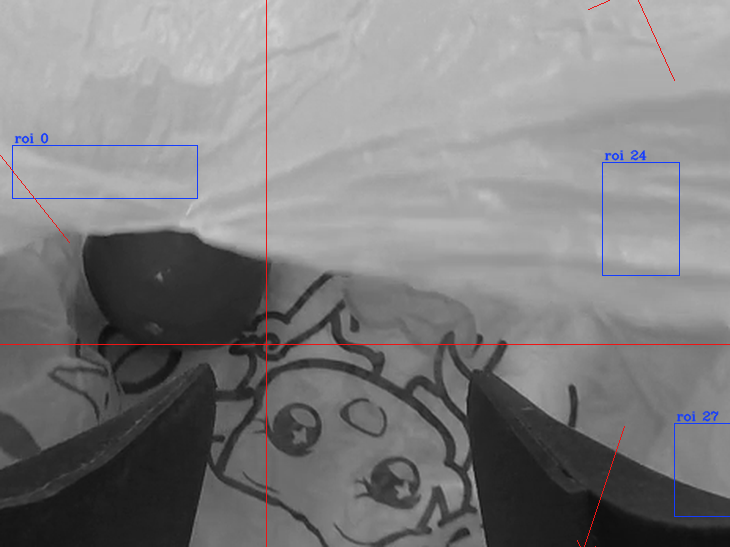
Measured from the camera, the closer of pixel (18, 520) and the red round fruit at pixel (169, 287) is pixel (18, 520).
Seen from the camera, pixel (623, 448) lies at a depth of 257 millimeters.
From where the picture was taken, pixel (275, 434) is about 272 millimeters away.
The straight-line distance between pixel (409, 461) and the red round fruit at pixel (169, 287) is 124 millimeters.
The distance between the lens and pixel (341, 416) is 272 millimeters.
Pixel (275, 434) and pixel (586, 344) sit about 143 millimeters from each other.
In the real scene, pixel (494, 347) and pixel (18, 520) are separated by 229 millimeters, point to point.
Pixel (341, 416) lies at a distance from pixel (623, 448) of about 122 millimeters.
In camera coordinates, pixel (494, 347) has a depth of 273 millimeters.
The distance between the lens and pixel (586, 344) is 270 millimeters.
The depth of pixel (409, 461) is 264 millimeters.
